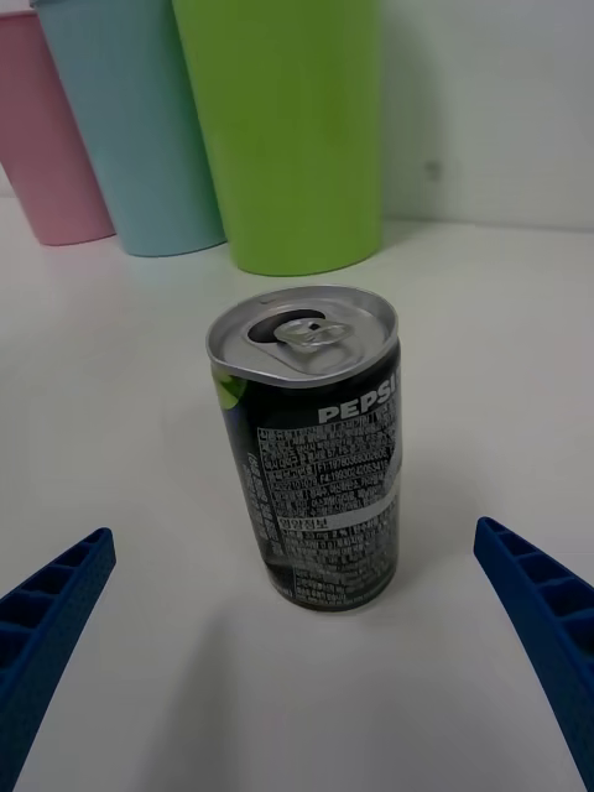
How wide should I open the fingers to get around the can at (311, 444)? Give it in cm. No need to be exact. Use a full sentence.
In reality, the can at (311, 444) is 5 centimeters wide.
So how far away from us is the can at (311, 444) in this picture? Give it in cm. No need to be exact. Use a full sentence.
In this image, the depth of the can at (311, 444) is roughly 13 centimeters.
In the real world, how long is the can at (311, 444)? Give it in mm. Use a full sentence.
End to end, the can at (311, 444) spans about 110 millimeters.
